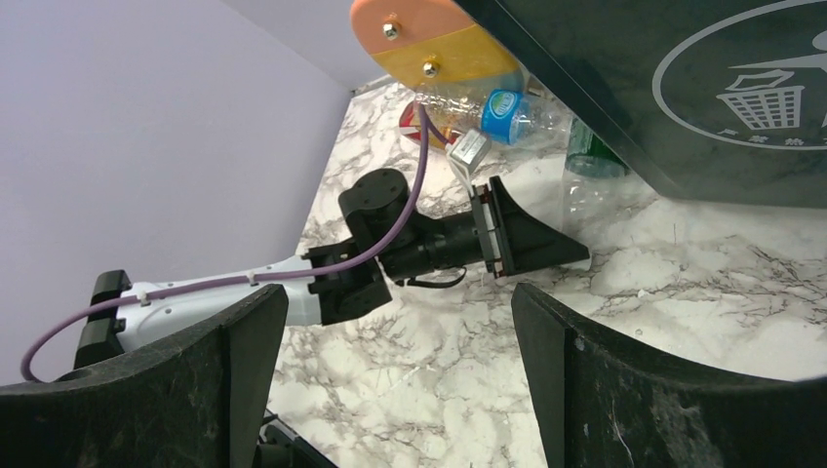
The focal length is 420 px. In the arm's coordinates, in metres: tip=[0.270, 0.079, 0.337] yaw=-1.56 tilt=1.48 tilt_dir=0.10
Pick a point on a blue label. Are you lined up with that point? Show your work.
Blue label: pixel (503, 99)
Where the gripper would land if lowered vertically: (677, 406)
Gap right in the image: about -0.059 m
Gap up in the image: about 0.353 m
Image right, in the arm's axes = (cos(yaw), sin(yaw)) = (cos(-1.56), sin(-1.56)) = (0.011, -1.000)
Image up, in the arm's axes = (-sin(yaw), cos(yaw)) = (1.000, 0.011)
Move = gap right * image right + gap up * image up = -0.059 * (0.011, -1.000) + 0.353 * (1.000, 0.011) = (0.352, 0.063) m
Target = tip + move = (0.270, 0.079) + (0.352, 0.063) = (0.622, 0.142) m
Length of the move = sqrt(0.352^2 + 0.063^2) = 0.358 m
Lined up (within 0.02 m)? 0.358 >= 0.02, so no
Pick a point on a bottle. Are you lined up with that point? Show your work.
Bottle: pixel (595, 171)
Where the gripper would land if lowered vertically: (677, 406)
Gap right in the image: about 0.006 m, after correcting for the viewing angle (in raw pixels, the point is left of the landing spot)
Gap up in the image: about 0.223 m
Image right, in the arm's axes = (cos(yaw), sin(yaw)) = (cos(-1.56), sin(-1.56)) = (0.011, -1.000)
Image up, in the arm's axes = (-sin(yaw), cos(yaw)) = (1.000, 0.011)
Move = gap right * image right + gap up * image up = 0.006 * (0.011, -1.000) + 0.223 * (1.000, 0.011) = (0.223, -0.004) m
Target = tip + move = (0.270, 0.079) + (0.223, -0.004) = (0.493, 0.075) m
Length of the move = sqrt(0.223^2 + (-0.004)^2) = 0.223 m
Lined up (within 0.02 m)? 0.223 >= 0.02, so no
